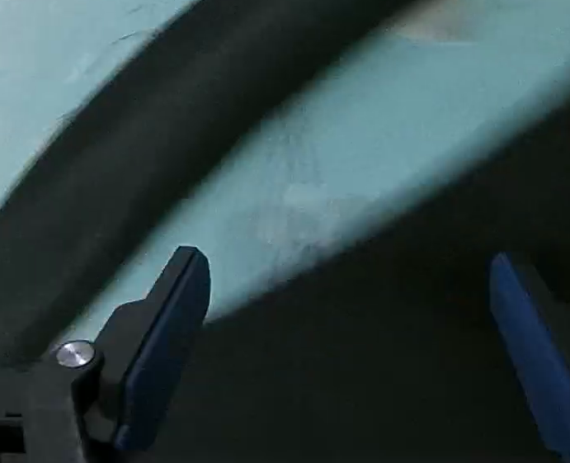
Depth to the spot at pixel (32, 336), please. Use a full sentence. In camera coordinates, the spot at pixel (32, 336) has a depth of 33.1 cm.
Depth to the spot at pixel (457, 81), please. Use a full sentence. In camera coordinates, the spot at pixel (457, 81) has a depth of 16.6 cm.
Depth to the spot at pixel (342, 389), please. Use a full sentence. In camera coordinates, the spot at pixel (342, 389) has a depth of 17.1 cm.
Depth to the spot at pixel (101, 227), please. Use a full sentence. In camera coordinates, the spot at pixel (101, 227) has a depth of 28.2 cm.
